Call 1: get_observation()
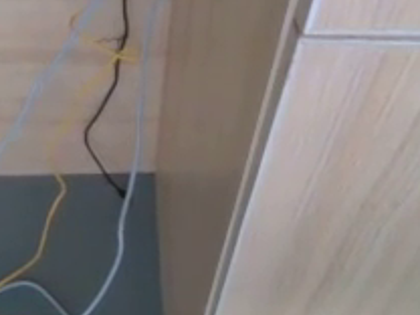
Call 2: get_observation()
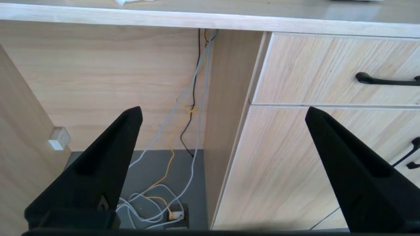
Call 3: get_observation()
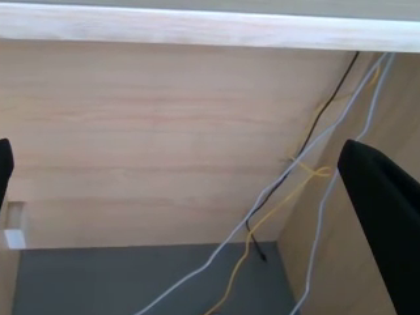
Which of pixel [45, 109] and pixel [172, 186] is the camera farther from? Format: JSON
{"result": "pixel [172, 186]"}

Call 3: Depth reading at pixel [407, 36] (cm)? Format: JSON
{"result_cm": 26.5}

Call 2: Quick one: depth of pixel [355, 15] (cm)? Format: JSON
{"result_cm": 26.7}

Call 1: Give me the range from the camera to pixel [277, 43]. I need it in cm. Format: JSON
{"result_cm": 41.1}

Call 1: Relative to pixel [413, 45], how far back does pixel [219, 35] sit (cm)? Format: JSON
{"result_cm": 21.5}

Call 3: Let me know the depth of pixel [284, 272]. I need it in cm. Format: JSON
{"result_cm": 125.1}

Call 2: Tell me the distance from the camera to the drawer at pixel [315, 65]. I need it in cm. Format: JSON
{"result_cm": 31.0}

